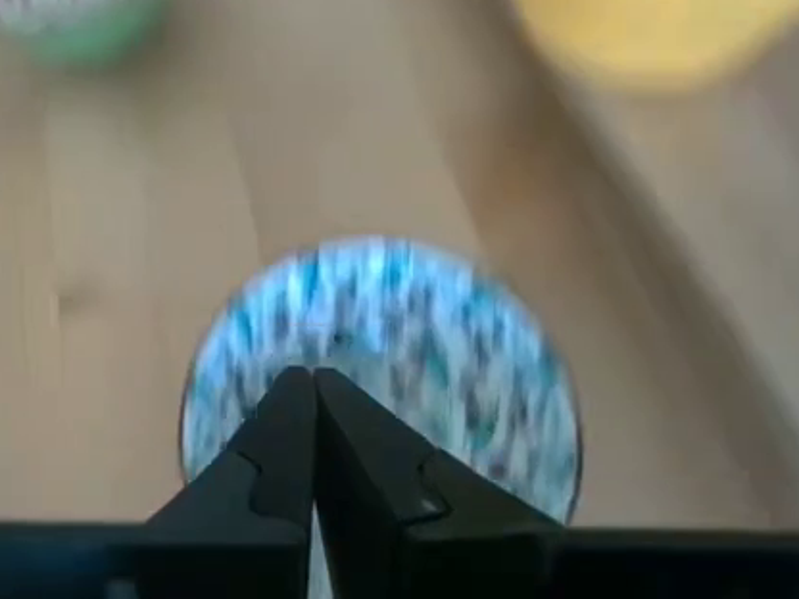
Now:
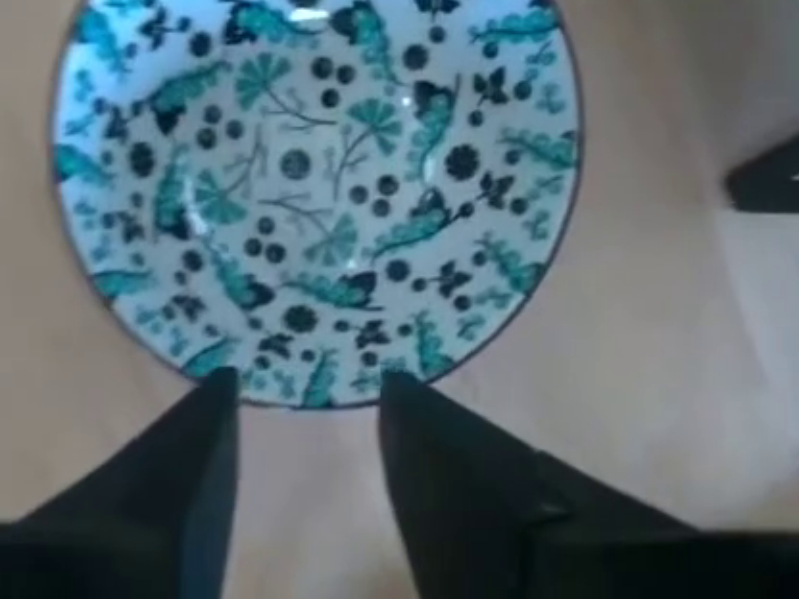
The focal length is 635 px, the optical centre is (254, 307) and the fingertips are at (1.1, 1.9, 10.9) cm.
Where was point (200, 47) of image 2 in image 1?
[310, 346]
